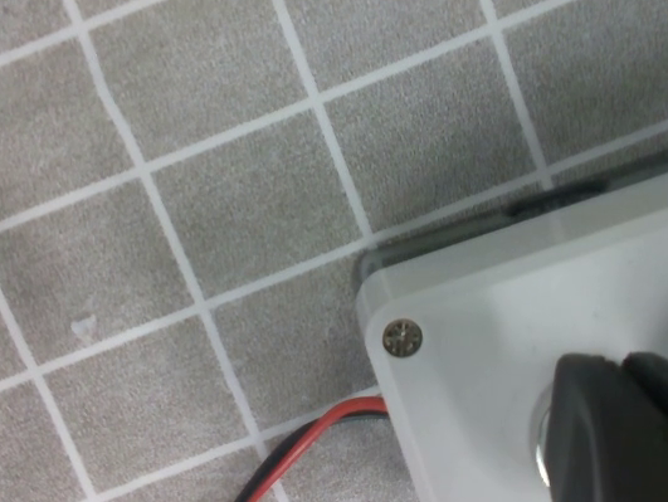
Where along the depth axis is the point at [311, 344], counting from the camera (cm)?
19.8 centimetres.
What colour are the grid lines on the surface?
The grid lines are white.
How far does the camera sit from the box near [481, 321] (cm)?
13.0 centimetres.
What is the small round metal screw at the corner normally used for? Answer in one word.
Fastening
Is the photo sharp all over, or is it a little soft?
The photo is a little soft and grainy rather than sharp all over.
